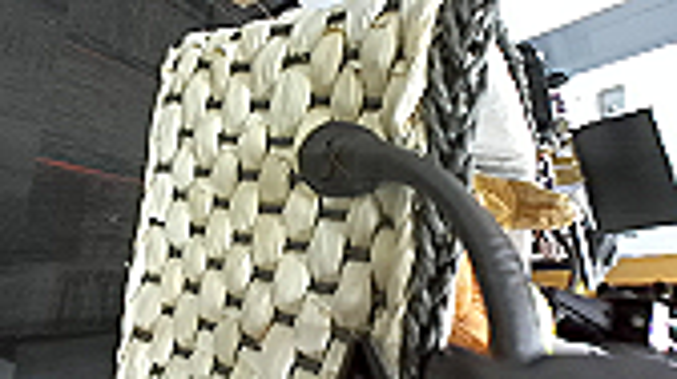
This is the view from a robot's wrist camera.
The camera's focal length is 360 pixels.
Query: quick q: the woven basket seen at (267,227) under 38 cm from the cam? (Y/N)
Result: Y
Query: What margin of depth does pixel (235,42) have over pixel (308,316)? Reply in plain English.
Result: About 2.7 cm.
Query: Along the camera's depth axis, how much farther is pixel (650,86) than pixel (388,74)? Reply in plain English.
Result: The gap is 106.3 cm.
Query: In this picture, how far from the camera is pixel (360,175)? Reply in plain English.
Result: Pixel (360,175) sits about 12.5 cm away.
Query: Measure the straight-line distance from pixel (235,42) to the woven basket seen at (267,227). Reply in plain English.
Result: The distance is about 9.2 cm.
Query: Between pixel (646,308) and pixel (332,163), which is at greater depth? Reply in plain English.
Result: Pixel (646,308), it's more distant.
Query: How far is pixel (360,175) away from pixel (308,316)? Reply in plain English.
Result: The distance is about 6.4 cm.
